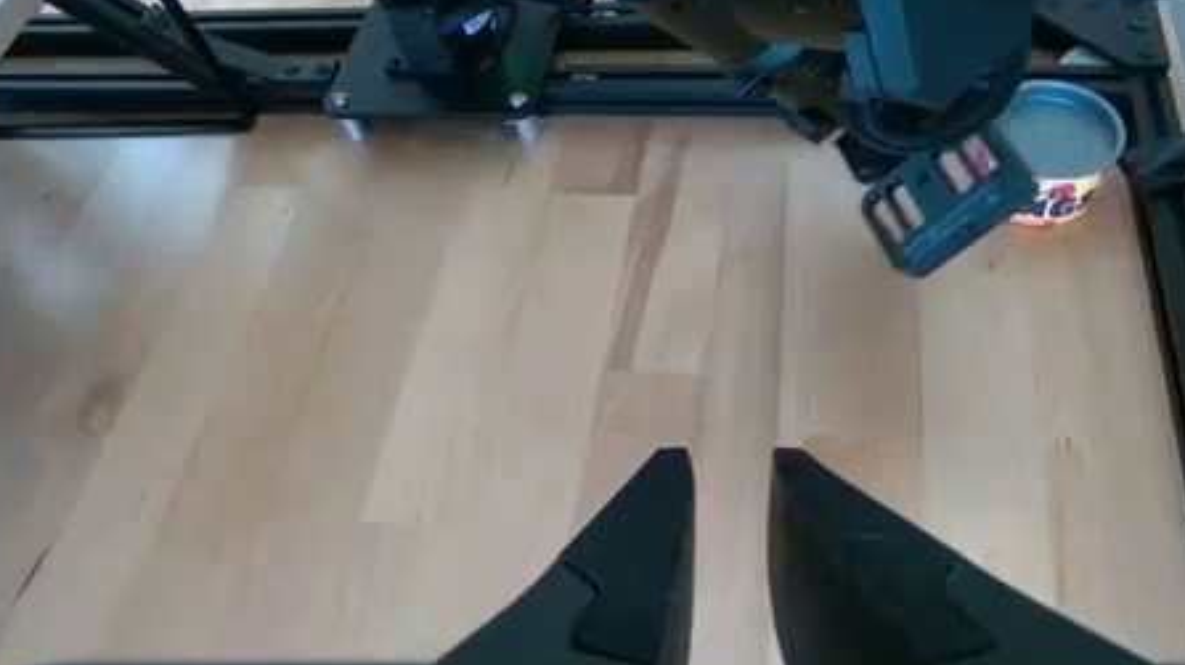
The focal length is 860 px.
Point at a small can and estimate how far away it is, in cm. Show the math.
Location: (1059, 123)
Edge pixels: (1054, 80), (1074, 219)
Size in pixels = √((1074 − 1054)² + (219 − 80)²) = 140 px
True size ≈ 6.8 cm
Depth = focal length × true size ÷ size in pixels = 860 × 6.8 ÷ 140 = 41.8 cm
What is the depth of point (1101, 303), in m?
0.378
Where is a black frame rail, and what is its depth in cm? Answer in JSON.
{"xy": [123, 70], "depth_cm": 54.0}
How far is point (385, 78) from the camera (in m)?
0.490
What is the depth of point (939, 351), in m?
0.377
